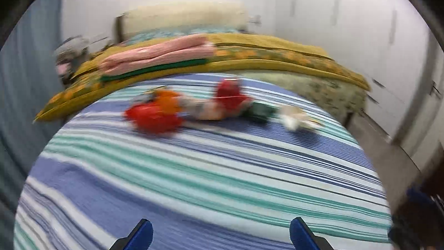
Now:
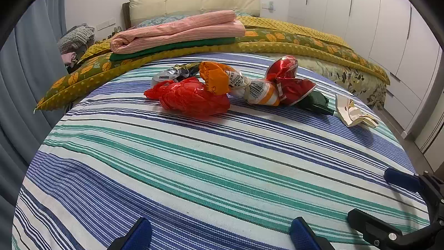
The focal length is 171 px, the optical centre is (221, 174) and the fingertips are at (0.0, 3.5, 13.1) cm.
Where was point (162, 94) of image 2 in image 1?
[136, 115]
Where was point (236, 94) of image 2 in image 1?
[185, 113]
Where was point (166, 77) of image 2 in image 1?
[140, 101]
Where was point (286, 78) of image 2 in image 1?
[225, 96]
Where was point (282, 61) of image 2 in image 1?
[221, 83]
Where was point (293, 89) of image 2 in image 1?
[233, 104]
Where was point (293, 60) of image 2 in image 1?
[235, 81]
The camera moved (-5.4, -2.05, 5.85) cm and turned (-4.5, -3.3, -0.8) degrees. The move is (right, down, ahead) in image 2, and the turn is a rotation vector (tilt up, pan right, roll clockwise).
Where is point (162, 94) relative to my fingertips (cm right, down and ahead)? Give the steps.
Same point in image 1: (136, 115)
Lens distortion: too large to triangulate
Depth by eye ≈ 17.8 cm
Right of the camera ≈ -7.0 cm
Down from the camera ≈ -9.3 cm
Offset = (right, down, depth) - fingertips = (-7.0, -9.3, 17.8) - (0.0, 3.5, 13.1) = (-7.0, -12.8, 4.7) cm
If I closed now, would that point be between the fingertips? no
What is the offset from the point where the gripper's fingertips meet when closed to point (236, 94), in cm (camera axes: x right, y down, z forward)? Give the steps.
Same point in image 1: (185, 113)
Lens distortion: too large to triangulate
Depth by eye ≈ 17.7 cm
Right of the camera ≈ 1.6 cm
Down from the camera ≈ -9.0 cm
Offset = (right, down, depth) - fingertips = (1.6, -9.0, 17.7) - (0.0, 3.5, 13.1) = (1.6, -12.5, 4.6) cm
If I closed now, would that point be between the fingertips? no
